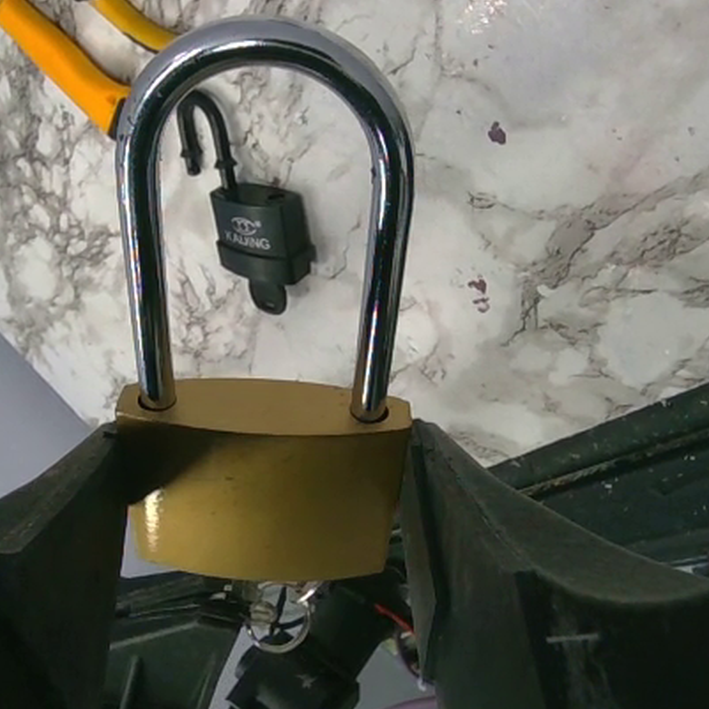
**Question:** Judging by the image, how wide do you think the brass padlock at [271, 478] is?
**Answer:** approximately 46 mm

**Question:** Order the silver shackle at [243, 41] and the brass padlock at [271, 478] by distance to the camera: which is closest?
**Answer:** the silver shackle

**Question:** How far is the small black padlock at [267, 248] to the silver shackle at [243, 41]?
**Answer:** approximately 291 mm

